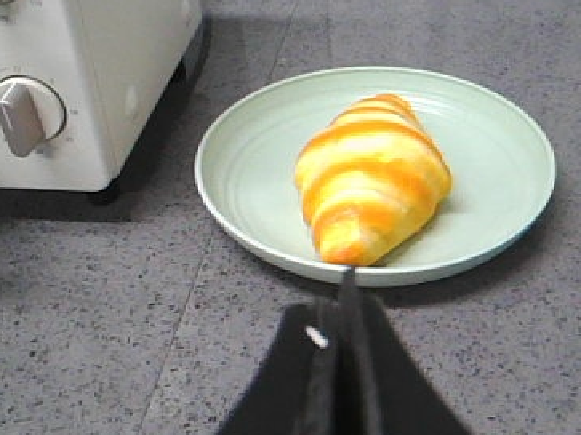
closest between the green plate and the bread: the bread
object width the bread: 3 inches
